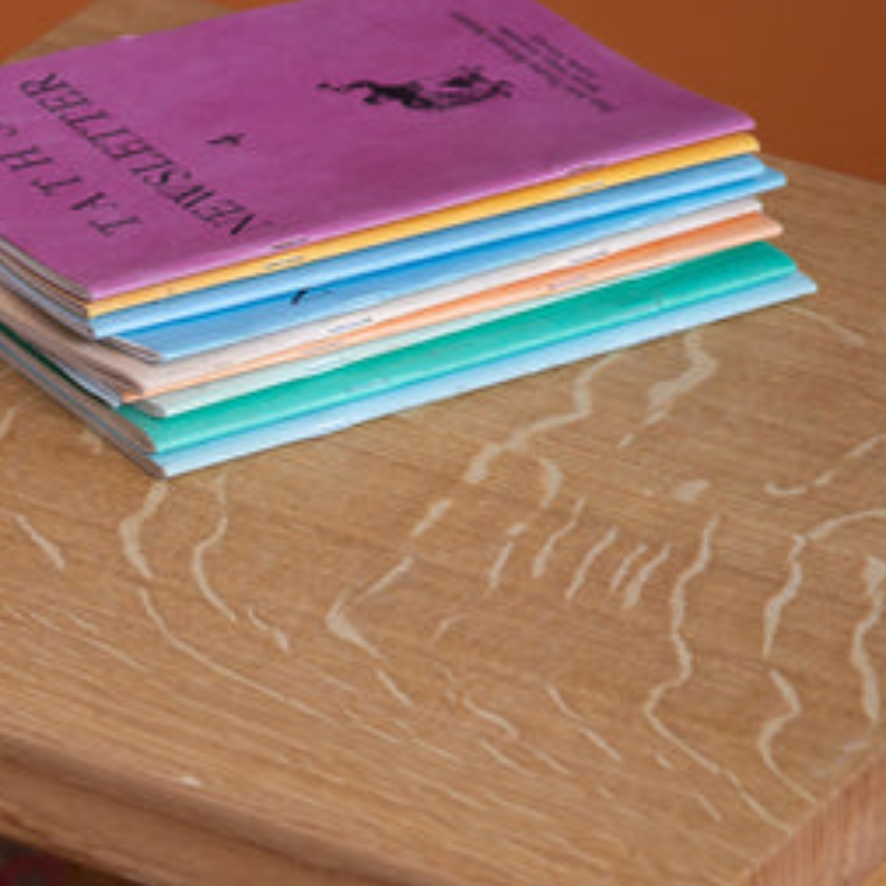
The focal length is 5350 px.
[request] How much length does the light blue booklet seen at [411, 365] have?
[reply] My estimate is 20 centimetres.
[request] The stack of booklets seen at [320, 211] is how far from the light blue booklet seen at [411, 365]?
[reply] Roughly 5 centimetres.
